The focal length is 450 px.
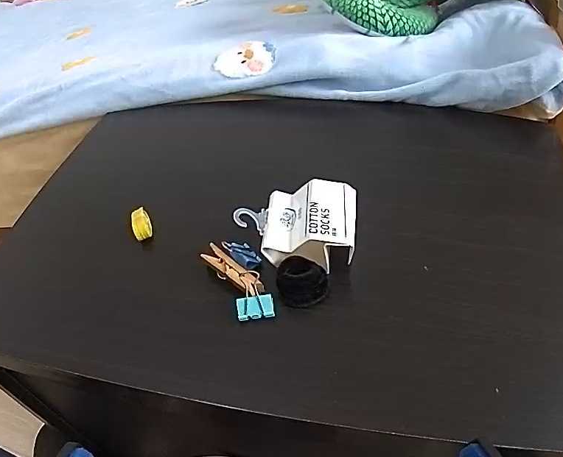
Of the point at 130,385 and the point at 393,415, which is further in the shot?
the point at 130,385

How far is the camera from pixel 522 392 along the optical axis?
24.2cm

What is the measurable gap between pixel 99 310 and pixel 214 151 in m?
0.219

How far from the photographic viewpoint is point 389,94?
1.668 ft

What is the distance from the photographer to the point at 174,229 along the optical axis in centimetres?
39.9

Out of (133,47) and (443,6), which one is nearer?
(443,6)

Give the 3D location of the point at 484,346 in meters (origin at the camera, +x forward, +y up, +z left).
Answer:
(0.272, -0.073, -0.135)

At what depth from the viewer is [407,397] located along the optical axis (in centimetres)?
25.4

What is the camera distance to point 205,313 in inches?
12.73

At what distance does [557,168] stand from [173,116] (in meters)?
0.452

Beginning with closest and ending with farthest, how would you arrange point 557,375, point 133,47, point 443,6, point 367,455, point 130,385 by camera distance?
point 557,375
point 130,385
point 367,455
point 443,6
point 133,47

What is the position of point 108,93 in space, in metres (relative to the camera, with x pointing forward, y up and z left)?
(0.614, 0.208, 0.247)

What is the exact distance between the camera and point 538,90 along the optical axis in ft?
1.412

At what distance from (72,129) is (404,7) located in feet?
1.726

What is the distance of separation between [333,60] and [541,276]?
347 millimetres

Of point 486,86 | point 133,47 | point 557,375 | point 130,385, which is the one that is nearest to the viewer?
point 557,375

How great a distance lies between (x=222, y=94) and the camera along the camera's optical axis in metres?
0.573

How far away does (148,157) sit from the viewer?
1.639ft

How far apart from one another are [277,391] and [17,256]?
1.043 feet

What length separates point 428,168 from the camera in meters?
0.416

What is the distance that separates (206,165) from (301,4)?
527mm

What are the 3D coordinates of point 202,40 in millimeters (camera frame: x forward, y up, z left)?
(680, 308, 122)

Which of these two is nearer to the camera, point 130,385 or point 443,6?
point 130,385
